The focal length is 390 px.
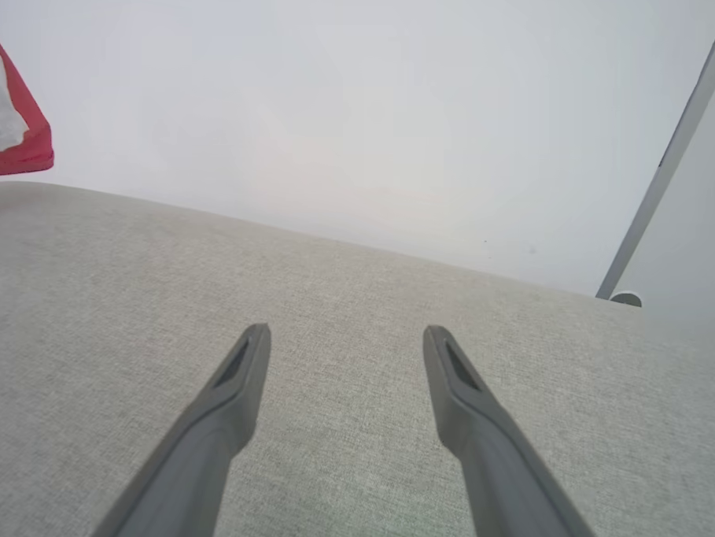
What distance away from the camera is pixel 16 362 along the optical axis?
0.684 ft

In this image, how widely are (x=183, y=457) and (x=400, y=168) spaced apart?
1.561 feet

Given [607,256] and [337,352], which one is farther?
[607,256]

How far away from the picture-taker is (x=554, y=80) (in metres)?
0.419

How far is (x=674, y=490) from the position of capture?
0.184 metres

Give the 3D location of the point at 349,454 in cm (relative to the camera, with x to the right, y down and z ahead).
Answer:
(-0.4, 8.8, 18.1)

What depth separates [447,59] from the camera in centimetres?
43.3

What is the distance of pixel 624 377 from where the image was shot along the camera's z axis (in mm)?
252

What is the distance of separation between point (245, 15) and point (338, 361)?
443 mm

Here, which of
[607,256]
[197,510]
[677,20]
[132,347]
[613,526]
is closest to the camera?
[197,510]

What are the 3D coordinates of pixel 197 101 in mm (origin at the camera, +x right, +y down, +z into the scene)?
(-222, -232, 521)

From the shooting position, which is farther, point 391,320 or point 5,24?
point 5,24

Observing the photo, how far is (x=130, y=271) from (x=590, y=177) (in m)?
0.492

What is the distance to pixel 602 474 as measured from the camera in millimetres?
187

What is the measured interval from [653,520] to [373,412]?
0.438 feet

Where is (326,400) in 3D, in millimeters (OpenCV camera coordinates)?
(-17, 71, 205)

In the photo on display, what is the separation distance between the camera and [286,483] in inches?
6.56

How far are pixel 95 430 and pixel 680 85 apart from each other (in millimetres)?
576

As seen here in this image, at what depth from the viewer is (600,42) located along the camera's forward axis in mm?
393

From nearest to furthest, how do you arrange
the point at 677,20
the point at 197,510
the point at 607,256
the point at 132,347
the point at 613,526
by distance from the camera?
the point at 197,510
the point at 613,526
the point at 132,347
the point at 677,20
the point at 607,256

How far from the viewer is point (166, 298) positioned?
0.268m

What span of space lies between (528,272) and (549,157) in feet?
0.506
